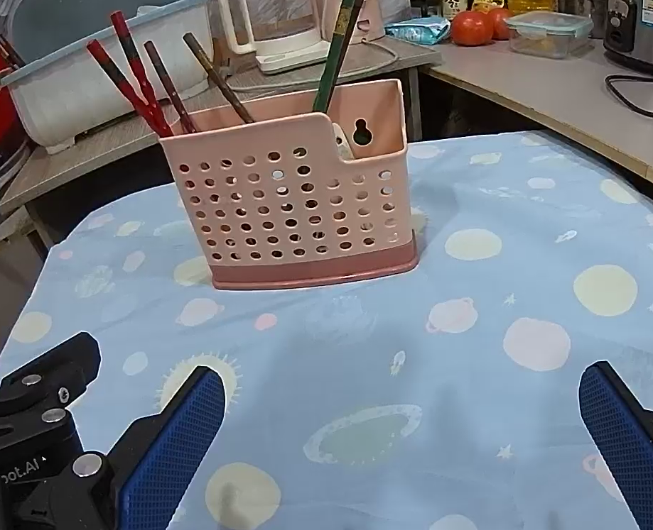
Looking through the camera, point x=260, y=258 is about 37cm away.
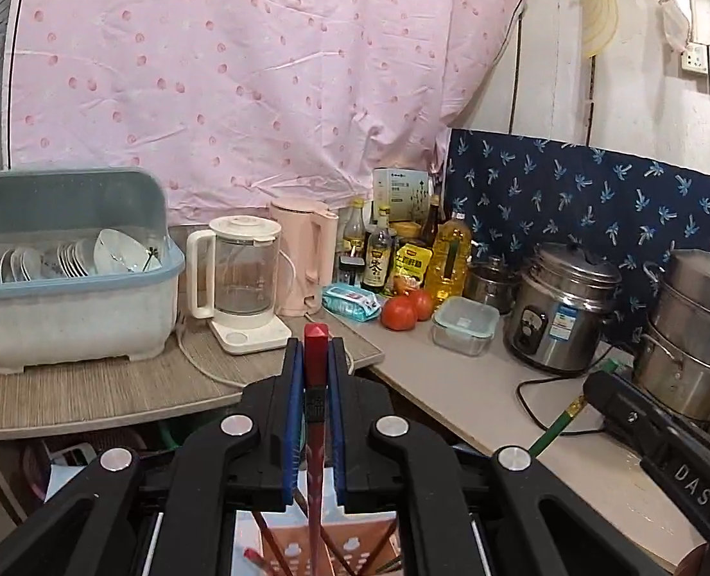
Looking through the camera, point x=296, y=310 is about 89cm away.
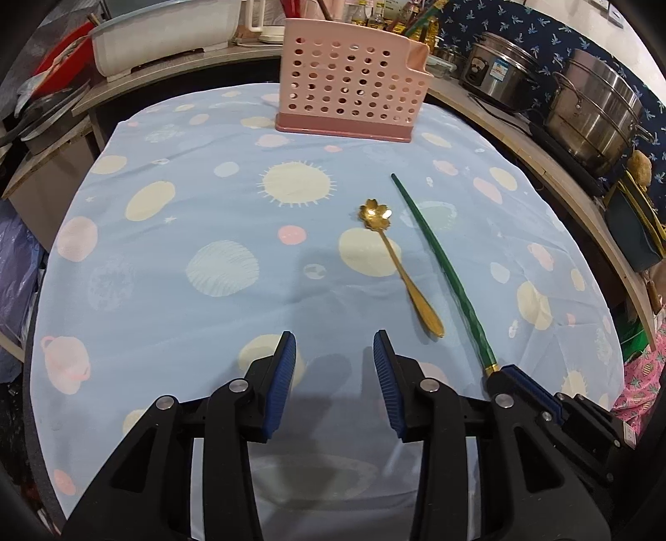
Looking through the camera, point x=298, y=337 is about 14cm away.
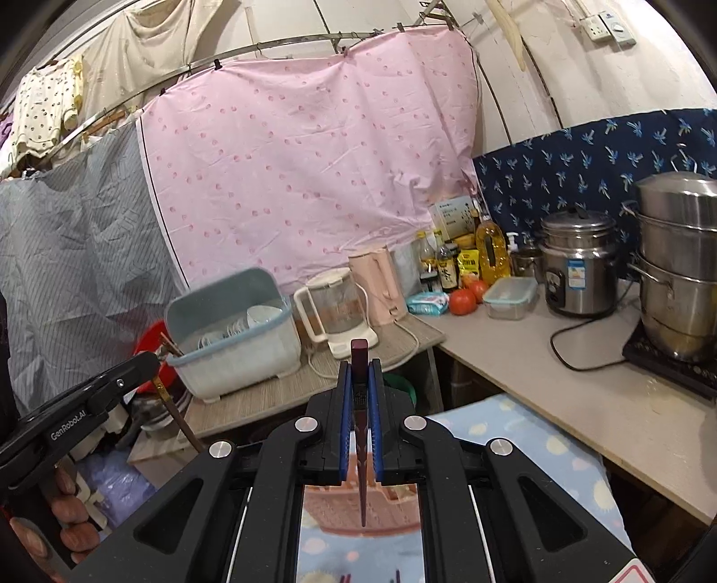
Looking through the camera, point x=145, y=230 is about 75cm away.
